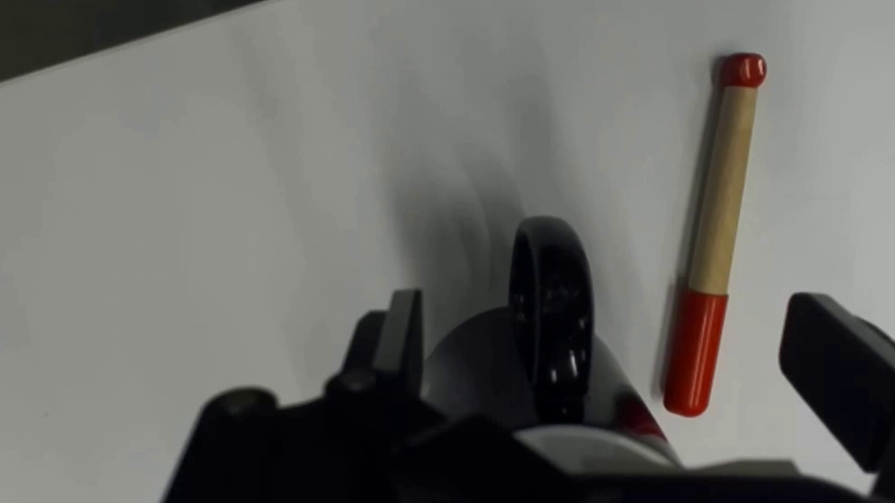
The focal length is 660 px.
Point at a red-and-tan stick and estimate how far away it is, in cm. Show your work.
Location: (692, 343)
Edges: (681, 414), (746, 53)
Apparent size = sqrt((746 - 681)**2 + (414 - 53)**2) = 367 px
True size ~ 14.0 cm
Depth = focal length * true size / apparent size = 660 * 14.0 / 367 = 25.2 cm
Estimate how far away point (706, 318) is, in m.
0.259
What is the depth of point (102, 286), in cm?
27.2
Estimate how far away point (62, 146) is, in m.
0.262
